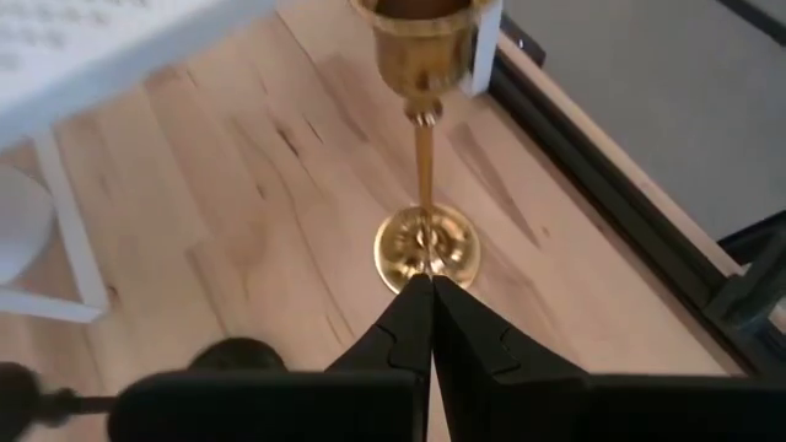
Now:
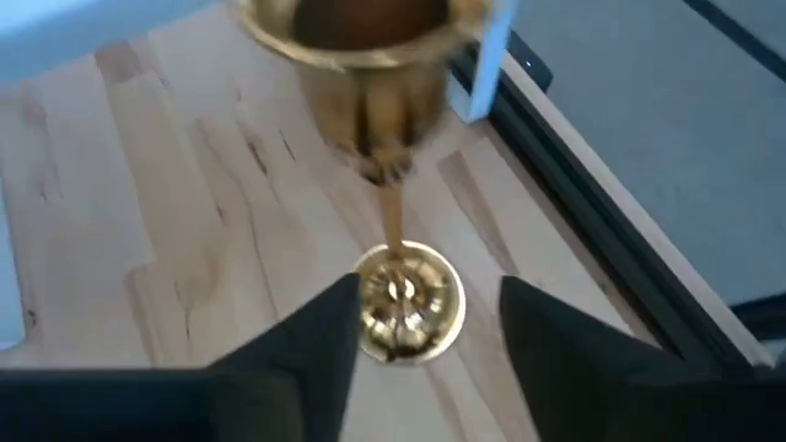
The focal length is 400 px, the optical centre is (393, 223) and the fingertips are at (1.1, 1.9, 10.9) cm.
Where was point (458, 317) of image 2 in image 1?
[476, 263]
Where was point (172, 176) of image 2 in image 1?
[215, 164]
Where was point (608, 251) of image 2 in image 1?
[603, 197]
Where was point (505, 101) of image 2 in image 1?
[504, 76]
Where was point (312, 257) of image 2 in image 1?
[345, 222]
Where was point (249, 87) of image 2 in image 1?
[275, 84]
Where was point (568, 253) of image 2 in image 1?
[568, 202]
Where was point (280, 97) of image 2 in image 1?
[303, 90]
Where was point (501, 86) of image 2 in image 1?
[499, 63]
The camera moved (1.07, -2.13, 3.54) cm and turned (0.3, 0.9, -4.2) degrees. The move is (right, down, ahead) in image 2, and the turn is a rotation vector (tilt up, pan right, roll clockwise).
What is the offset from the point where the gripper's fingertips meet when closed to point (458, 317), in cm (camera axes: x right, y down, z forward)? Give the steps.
Same point in image 1: (476, 263)
Lens distortion: small
Without the rotation = (476, 263) rotated by (-0.3, -0.9, 4.2) degrees = (466, 271)
Disparity in y = 271 − 317 = -46 px
Pixels from centre = 271 − 223 = 48 px
Depth = (focal length × move down − pixels from centre × move ahead) ÷ disparity = (400 × (-2.13) − 48 × 3.54) ÷ (-46) = (-852 − 169.92) ÷ (-46) = -1021.92 ÷ (-46) = 22.2 cm
Right of the camera = (x − centre x) × depth ÷ focal length = (458 − 393) × 22.2 ÷ 400 = 3.6 cm
Down from the camera = (y − centre y) × depth ÷ focal length = (317 − 223) × 22.2 ÷ 400 = 5.2 cm
From the fingertips = (right, down, depth) − fingertips = (3.6, 5.2, 22.2) − (1.1, 1.9, 10.9) = (2.5, 3.3, 11.3) cm
Between the fingers? no
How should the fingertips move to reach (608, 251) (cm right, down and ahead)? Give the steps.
Same point in image 1: (603, 197)
Lens distortion: small
Without the rotation = (603, 197) rotated by (-0.3, -0.9, 4.2) degrees = (596, 214)
Disparity in y = 214 − 251 = -37 px
Pixels from centre = 214 − 223 = -9 px
Depth = (focal length × move down − pixels from centre × move ahead) ÷ disparity = (400 × (-2.13) − (-9) × 3.54) ÷ (-37) = (-852 − (-31.86)) ÷ (-37) = -820.14 ÷ (-37) = 22.2 cm
Right of the camera = (x − centre x) × depth ÷ focal length = (608 − 393) × 22.2 ÷ 400 = 11.9 cm
Down from the camera = (y − centre y) × depth ÷ focal length = (251 − 223) × 22.2 ÷ 400 = 1.6 cm
From the fingertips = (right, down, depth) − fingertips = (11.9, 1.6, 22.2) − (1.1, 1.9, 10.9) = (10.8, -0.3, 11.3) cm
Between the fingers? no
